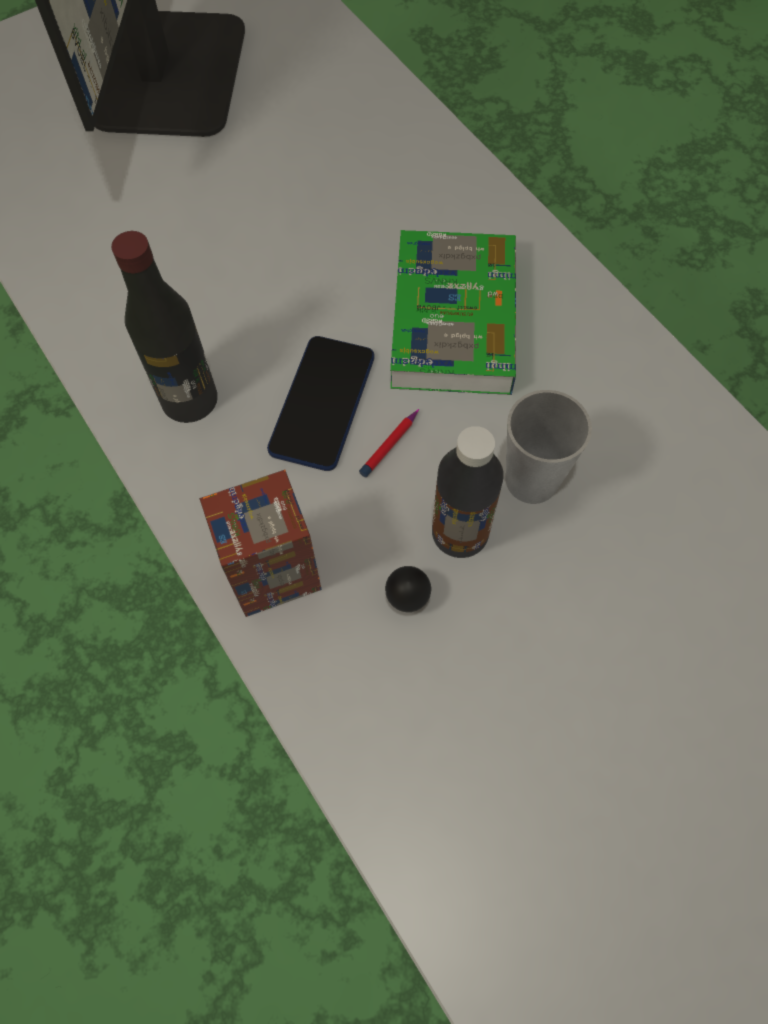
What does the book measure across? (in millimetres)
127 millimeters, roughly.
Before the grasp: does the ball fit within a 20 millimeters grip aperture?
No.
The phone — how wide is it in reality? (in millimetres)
Somewhere near 74 millimeters.
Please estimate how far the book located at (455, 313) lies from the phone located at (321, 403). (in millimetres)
About 171 millimeters, straight-line.
